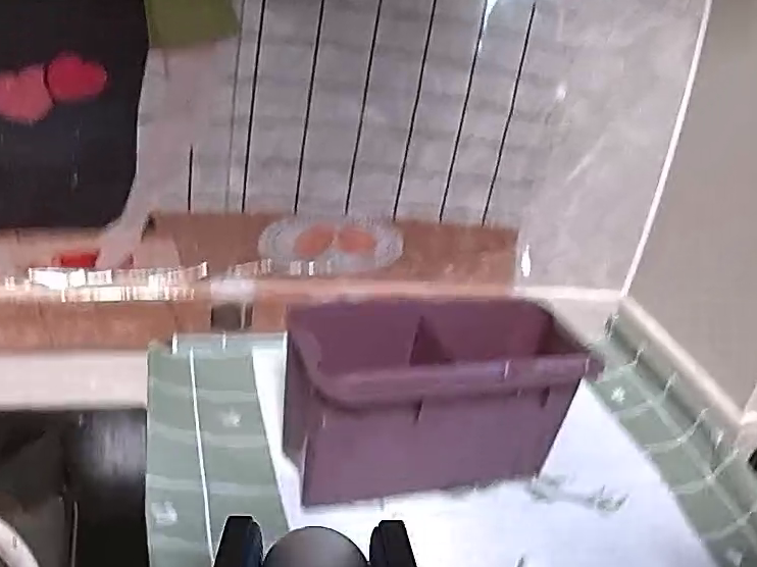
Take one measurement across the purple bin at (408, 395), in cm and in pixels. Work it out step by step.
Physical size: about 12.5 cm
Opposite edges: (435, 301), (448, 487)
Size in the image = sqrt((448 - 435)^2 + (487 - 301)^2) = 186 px
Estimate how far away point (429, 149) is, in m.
0.464
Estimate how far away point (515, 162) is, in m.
0.484
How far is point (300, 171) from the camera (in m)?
0.455
